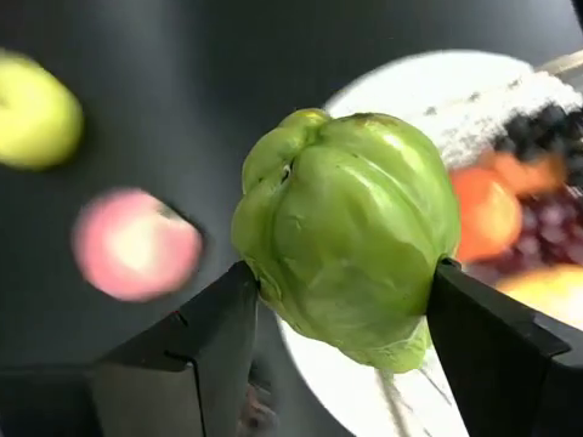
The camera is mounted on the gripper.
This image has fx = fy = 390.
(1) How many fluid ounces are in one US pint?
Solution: There are 16 US fluid ounces in one US pint.
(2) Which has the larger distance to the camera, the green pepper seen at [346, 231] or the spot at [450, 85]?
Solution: The farther one is the spot at [450, 85].
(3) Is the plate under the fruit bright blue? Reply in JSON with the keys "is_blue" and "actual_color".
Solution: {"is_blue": false, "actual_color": "white"}
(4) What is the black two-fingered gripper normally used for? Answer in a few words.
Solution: Grasping and holding objects
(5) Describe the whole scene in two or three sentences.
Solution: A black gripper holds a shiny, light green pepper up close to the camera. Behind it, out of focus on a dark surface, are a white plate with colorful produce on the right and two round items, one pinkish and one yellow-green, on the left.
